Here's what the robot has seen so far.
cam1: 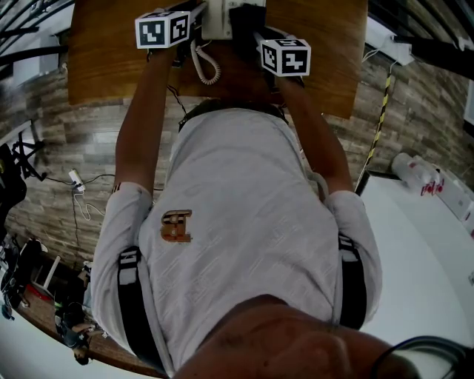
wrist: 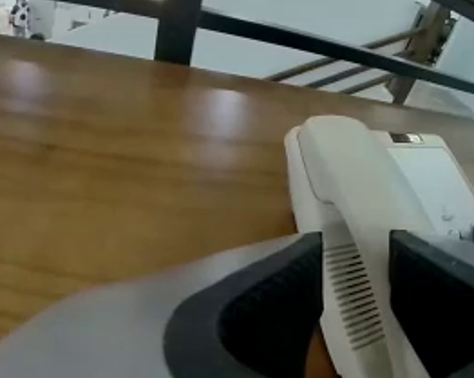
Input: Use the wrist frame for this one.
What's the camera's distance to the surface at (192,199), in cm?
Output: 24.1 centimetres
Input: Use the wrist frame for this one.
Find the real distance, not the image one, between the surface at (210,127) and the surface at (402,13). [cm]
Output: 252.1 centimetres
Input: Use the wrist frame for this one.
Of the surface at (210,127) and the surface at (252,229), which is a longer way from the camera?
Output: The surface at (210,127)
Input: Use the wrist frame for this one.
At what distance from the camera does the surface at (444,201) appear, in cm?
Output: 18.3 centimetres
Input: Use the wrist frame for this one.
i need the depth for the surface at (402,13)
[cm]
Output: 177.3 centimetres
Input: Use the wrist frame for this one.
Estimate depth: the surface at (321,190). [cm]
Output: 15.4 centimetres
